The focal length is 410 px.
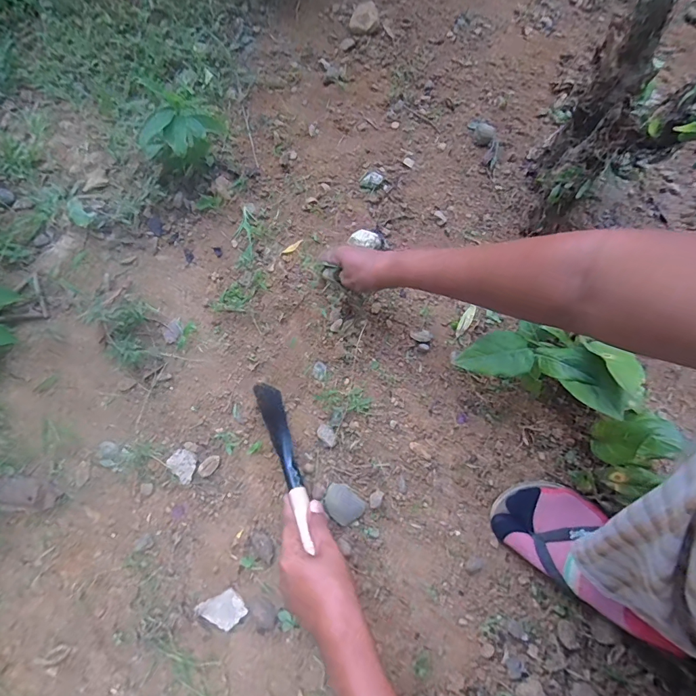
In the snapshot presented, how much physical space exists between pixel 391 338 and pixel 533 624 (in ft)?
1.332

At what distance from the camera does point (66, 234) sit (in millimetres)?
694

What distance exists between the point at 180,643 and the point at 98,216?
648 millimetres

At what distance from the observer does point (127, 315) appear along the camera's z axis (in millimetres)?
587

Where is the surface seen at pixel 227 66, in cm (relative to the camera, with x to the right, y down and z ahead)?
(-23.2, -54.4, 79.4)

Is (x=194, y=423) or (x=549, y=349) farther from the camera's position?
(x=194, y=423)

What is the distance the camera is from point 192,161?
65.2 cm

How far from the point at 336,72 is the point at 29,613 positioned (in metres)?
0.979

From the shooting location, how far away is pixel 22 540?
0.551 meters

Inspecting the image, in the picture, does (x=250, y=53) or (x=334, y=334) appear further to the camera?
(x=250, y=53)

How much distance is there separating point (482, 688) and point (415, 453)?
0.277 meters

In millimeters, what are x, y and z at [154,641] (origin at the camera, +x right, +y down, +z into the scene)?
(-239, 363, 510)

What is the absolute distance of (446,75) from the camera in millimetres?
788

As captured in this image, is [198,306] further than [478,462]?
Yes

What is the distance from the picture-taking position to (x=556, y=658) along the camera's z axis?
487 mm

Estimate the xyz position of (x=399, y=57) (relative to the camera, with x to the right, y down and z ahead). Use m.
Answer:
(0.099, -0.561, 0.795)

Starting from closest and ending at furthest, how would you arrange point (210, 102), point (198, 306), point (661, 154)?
point (661, 154), point (198, 306), point (210, 102)

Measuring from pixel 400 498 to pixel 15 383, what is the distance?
1.954ft

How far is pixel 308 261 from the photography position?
0.668m

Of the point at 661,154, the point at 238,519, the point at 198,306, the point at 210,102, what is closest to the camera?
the point at 661,154

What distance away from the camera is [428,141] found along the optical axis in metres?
0.732

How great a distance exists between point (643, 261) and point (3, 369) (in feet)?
2.652

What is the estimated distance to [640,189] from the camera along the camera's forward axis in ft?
2.130
